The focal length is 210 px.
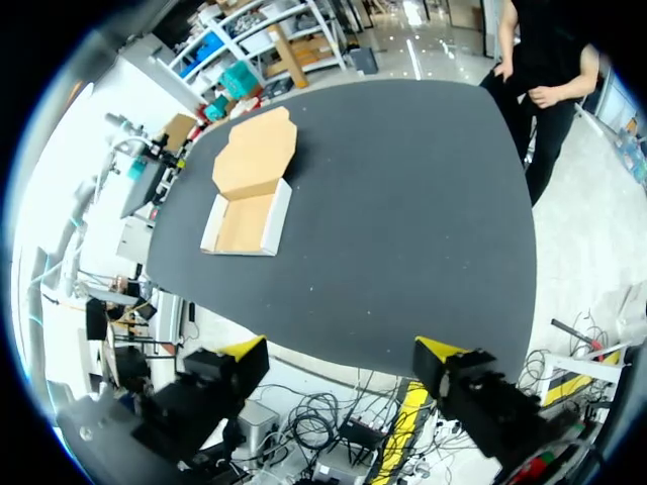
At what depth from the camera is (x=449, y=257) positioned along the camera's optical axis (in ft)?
0.919

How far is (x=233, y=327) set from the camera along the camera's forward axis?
1.269 meters

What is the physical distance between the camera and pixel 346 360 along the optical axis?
29.1 centimetres

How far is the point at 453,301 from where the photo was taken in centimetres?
26.3

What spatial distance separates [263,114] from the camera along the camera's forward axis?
0.386 metres

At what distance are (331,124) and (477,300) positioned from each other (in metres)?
0.476

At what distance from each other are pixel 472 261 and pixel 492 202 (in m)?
0.113

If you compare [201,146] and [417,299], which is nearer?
[417,299]

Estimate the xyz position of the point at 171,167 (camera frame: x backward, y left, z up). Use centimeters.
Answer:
(-52.9, 59.9, 33.2)

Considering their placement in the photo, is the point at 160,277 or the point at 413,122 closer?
the point at 413,122

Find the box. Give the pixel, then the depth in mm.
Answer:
[245, 219], 433 mm

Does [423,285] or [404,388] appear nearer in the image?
[423,285]

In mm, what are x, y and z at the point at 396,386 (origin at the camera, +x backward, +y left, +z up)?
(-846, -276, -599)

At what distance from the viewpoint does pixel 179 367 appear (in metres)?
1.381

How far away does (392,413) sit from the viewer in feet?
2.552

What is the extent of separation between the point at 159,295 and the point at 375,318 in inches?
71.41

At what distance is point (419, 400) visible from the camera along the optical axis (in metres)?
0.794

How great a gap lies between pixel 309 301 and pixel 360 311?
84 millimetres
